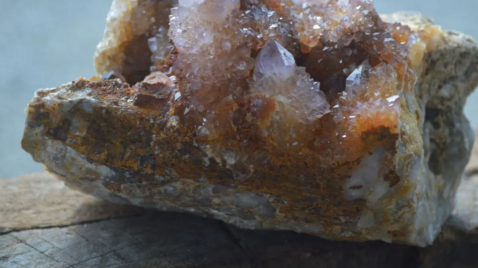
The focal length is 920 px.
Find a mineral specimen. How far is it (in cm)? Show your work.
Pixel: (266, 106)
Endpoints: (41, 90), (468, 125)
Size in the image = √((468 - 41)² + (125 - 90)²) = 428 px
Actual size ≈ 12.5 cm
Distance from the camera = focal length · actual size / size in the image = 920 · 12.5 / 428 = 26.9 cm
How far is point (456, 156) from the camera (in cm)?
31.6
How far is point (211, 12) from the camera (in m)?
0.263
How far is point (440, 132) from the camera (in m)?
0.313
